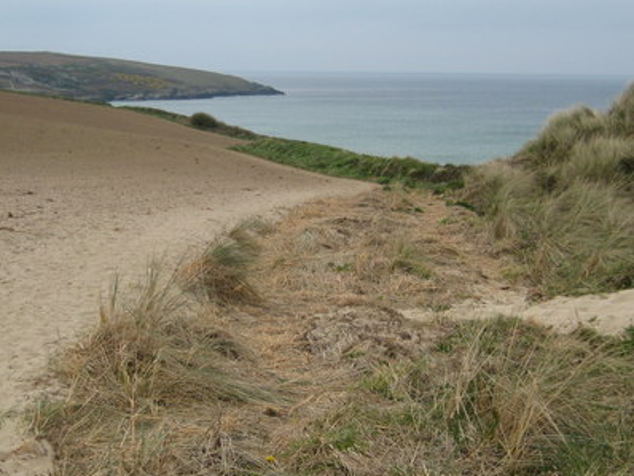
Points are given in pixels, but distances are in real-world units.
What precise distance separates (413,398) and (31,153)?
16.2 metres

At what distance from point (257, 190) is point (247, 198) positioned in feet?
5.66

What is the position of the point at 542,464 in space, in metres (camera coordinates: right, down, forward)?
(1.25, 1.26, 3.99)

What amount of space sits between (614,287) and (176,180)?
38.7ft

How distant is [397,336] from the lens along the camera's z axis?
6166 mm

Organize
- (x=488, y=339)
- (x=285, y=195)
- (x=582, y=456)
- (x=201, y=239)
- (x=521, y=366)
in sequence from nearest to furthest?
(x=582, y=456), (x=521, y=366), (x=488, y=339), (x=201, y=239), (x=285, y=195)

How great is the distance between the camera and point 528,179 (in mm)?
13678

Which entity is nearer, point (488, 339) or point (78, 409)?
point (78, 409)

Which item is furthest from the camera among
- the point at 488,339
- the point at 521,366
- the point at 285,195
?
the point at 285,195

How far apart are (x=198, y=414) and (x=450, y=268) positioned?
5.44 m

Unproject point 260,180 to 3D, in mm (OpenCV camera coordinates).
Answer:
(-1578, -1577, 19847)

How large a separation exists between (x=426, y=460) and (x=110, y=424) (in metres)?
1.95

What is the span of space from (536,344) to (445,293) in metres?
2.54

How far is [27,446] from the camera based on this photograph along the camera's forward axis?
4.07m

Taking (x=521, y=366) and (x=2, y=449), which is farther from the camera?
(x=521, y=366)

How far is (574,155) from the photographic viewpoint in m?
14.2

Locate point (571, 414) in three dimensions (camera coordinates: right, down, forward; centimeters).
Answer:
(154, 108, 439)

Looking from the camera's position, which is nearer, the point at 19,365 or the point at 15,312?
the point at 19,365

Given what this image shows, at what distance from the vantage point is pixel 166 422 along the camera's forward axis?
4410mm

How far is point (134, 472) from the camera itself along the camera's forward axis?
3687 millimetres

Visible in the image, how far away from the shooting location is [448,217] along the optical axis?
43.5ft

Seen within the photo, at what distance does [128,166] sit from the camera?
1867cm

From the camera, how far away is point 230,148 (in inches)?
1125
